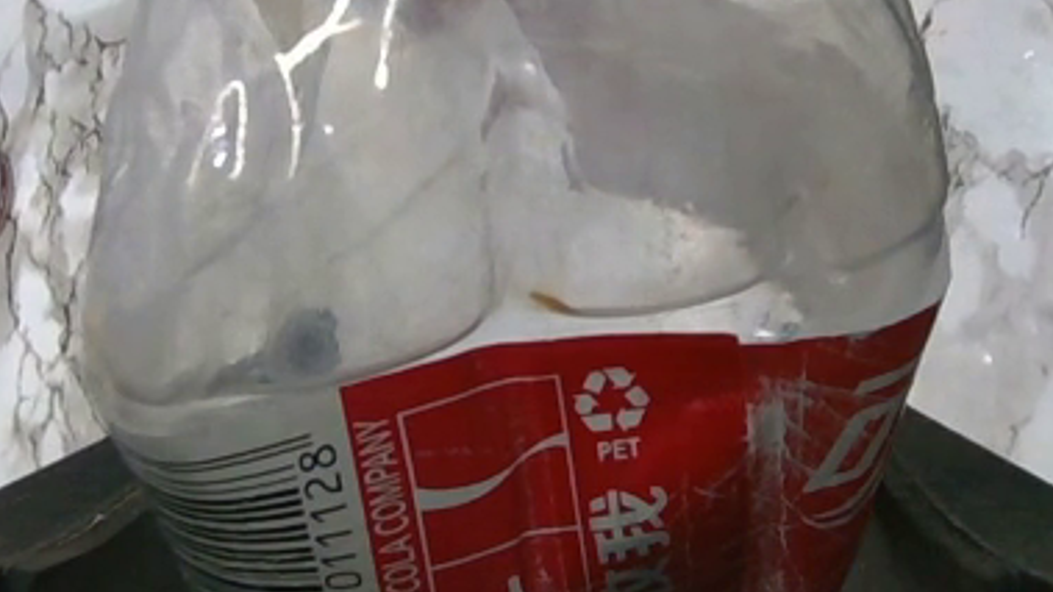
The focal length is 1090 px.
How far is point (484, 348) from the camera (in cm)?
6.8
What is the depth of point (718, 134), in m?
0.069
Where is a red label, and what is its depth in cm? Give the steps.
Location: (587, 510)
Endpoints: (375, 566), (884, 461)
Apparent size = sqrt((884 - 375)^2 + (566 - 461)^2) = 520 px
Actual size: about 3.8 cm
Distance from the camera = focal length * actual size / apparent size = 1090 * 3.8 / 520 = 8.0 cm
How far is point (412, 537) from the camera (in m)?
0.071
